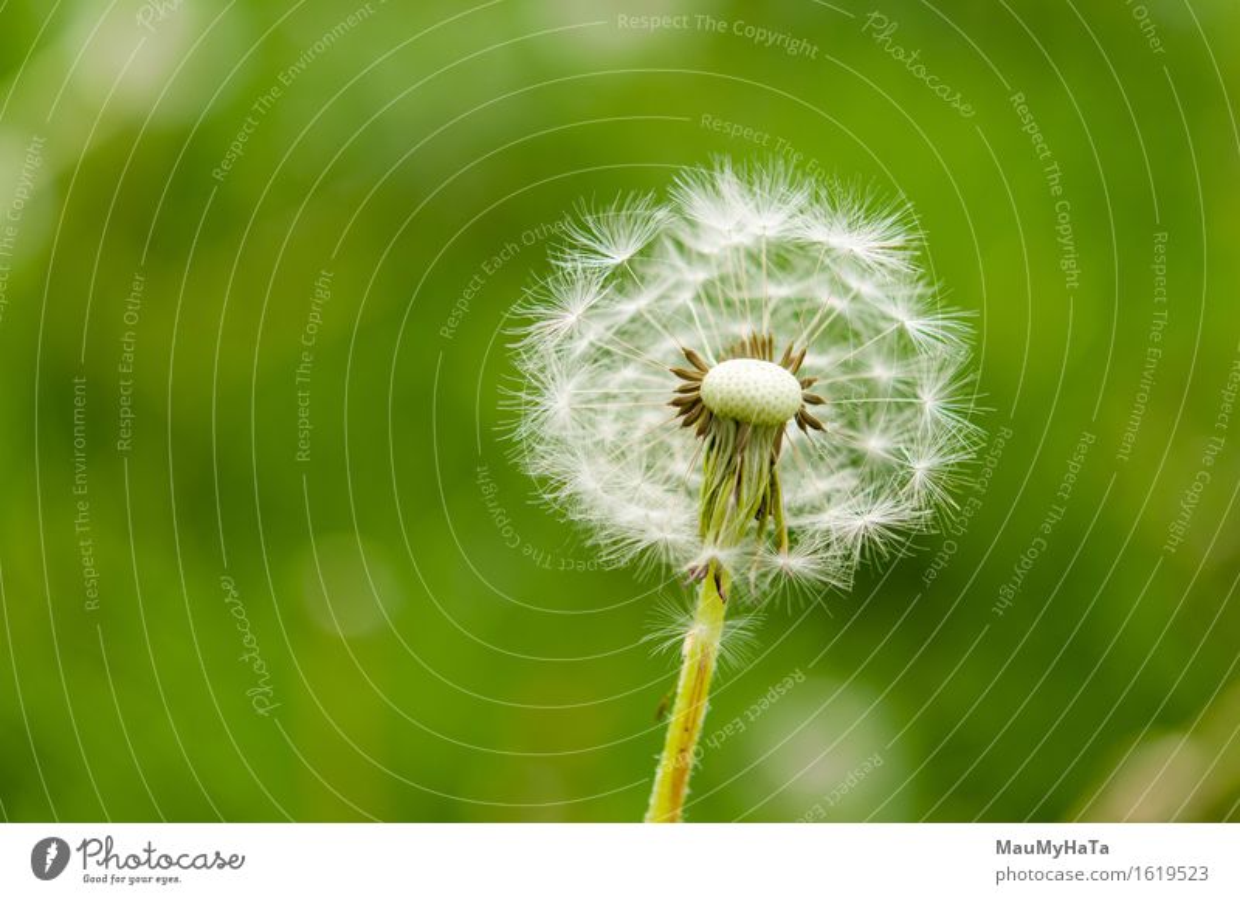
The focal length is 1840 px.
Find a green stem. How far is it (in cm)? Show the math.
Position in the image: (690, 699)
Edges: (662, 820), (718, 563)
Span in the image = √((718 − 662)² + (820 − 563)²) = 263 px
True span ≈ 2.3 cm
Depth = focal length × true span ÷ span in the image = 1840 × 2.3 ÷ 263 = 16.1 cm
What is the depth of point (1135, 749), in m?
0.241
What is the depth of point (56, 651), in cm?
24.0
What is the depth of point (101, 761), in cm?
23.7
